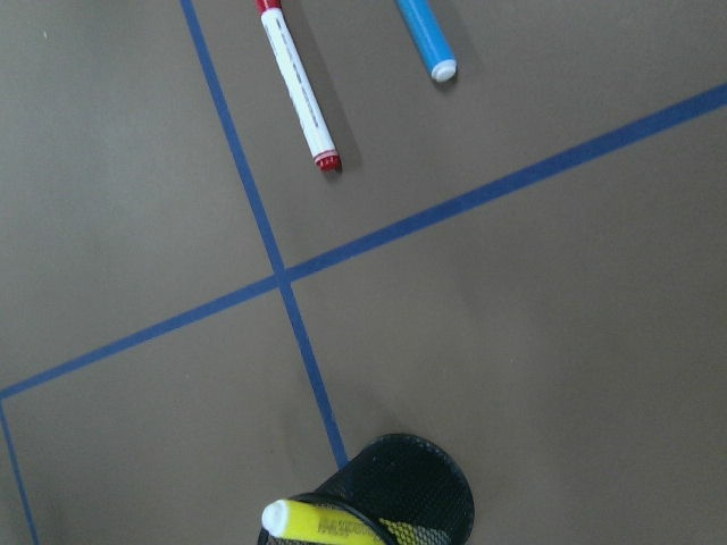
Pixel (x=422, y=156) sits 31.2 cm from the camera.
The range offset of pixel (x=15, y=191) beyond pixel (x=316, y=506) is 24.8 cm.
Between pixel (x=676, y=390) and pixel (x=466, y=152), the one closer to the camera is pixel (x=676, y=390).
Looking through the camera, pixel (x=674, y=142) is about 25.2 cm away.
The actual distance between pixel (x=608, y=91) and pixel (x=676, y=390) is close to 15.3 cm.
